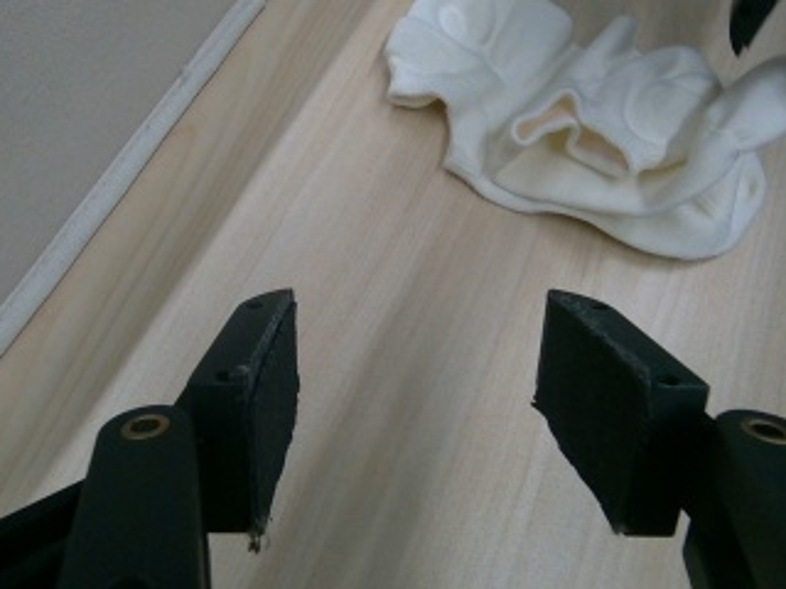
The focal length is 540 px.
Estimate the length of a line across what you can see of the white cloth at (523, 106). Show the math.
Physical size ≈ 14.3 cm
Edges: (391, 74), (760, 165)
Size in pixels = sqrt((760 - 391)^2 + (165 - 74)^2) = 380 px
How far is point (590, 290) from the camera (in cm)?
18.3
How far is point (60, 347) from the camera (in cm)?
16.6
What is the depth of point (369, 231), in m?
0.186
